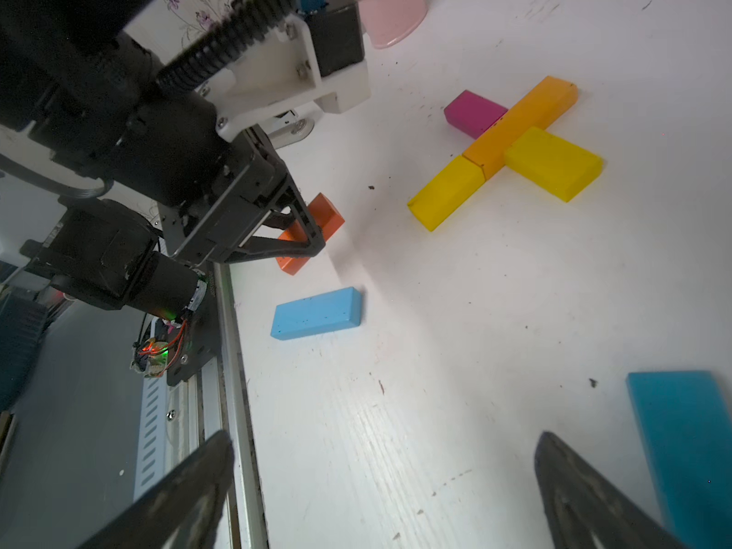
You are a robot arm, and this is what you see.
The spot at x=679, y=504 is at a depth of 11.8 centimeters.
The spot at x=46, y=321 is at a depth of 64.4 centimeters.
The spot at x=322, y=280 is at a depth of 29.7 centimeters.
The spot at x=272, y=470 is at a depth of 23.3 centimeters.
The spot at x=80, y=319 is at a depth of 57.3 centimeters.
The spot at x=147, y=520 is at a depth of 6.6 centimeters.
